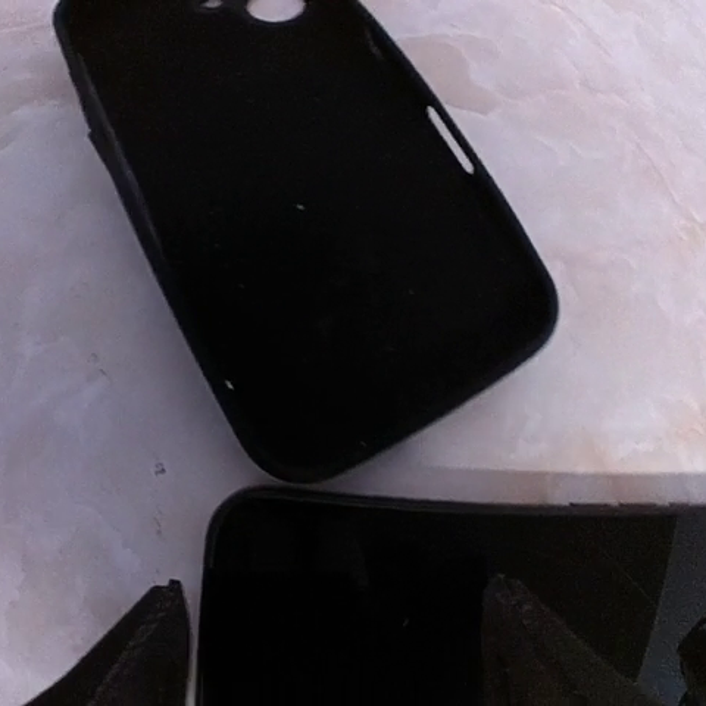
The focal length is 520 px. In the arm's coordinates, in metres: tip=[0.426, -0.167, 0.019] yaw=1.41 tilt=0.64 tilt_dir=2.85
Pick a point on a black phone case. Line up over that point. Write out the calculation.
Black phone case: pixel (353, 280)
Spot straight below the gripper: (331, 600)
Gap right in the picture ≈ 0.007 m
Gap up in the picture ≈ 0.068 m
Picture right, in the arm's axes = (cos(yaw), sin(yaw)) = (cos(1.41), sin(1.41)) = (0.160, 0.987)
Picture up, in the arm's axes = (-sin(yaw), cos(yaw)) = (-0.987, 0.160)
Move = gap right * picture right + gap up * picture up = 0.007 * (0.160, 0.987) + 0.068 * (-0.987, 0.160) = (-0.066, 0.018) m
Target = tip + move = (0.426, -0.167) + (-0.066, 0.018) = (0.360, -0.149) m
Length of the move = sqrt((-0.066)^2 + 0.018^2) = 0.068 m
Lined up before moving (within 0.02 m)? 0.068 >= 0.02, so no
